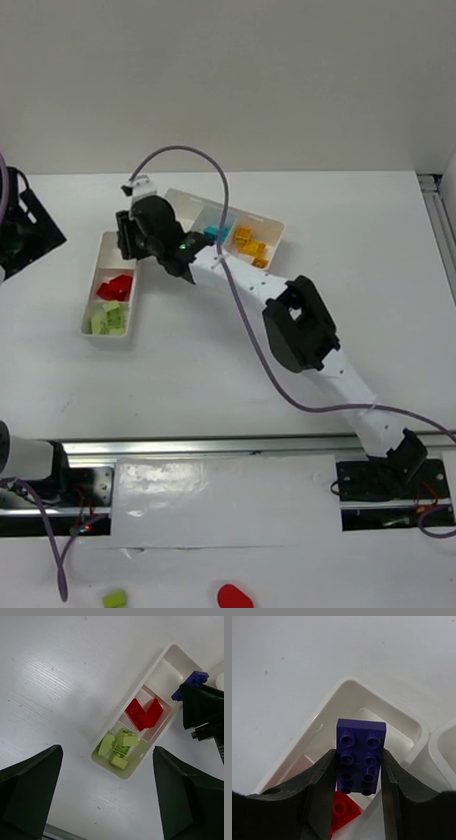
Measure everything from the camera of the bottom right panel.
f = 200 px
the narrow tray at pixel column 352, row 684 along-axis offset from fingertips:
0.075 metres.
